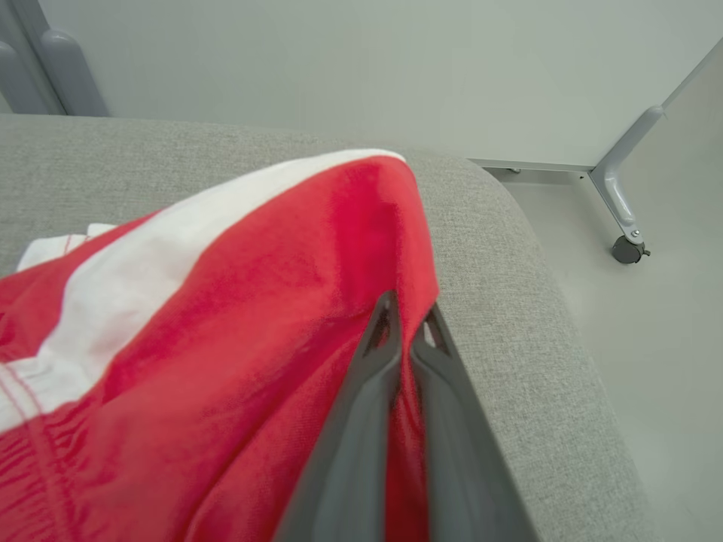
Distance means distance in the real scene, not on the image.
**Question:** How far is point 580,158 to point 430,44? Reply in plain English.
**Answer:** The distance is about 447 mm.

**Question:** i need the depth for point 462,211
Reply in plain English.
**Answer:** Depth: 214 mm.

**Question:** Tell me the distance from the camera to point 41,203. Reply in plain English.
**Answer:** Depth: 150 mm.

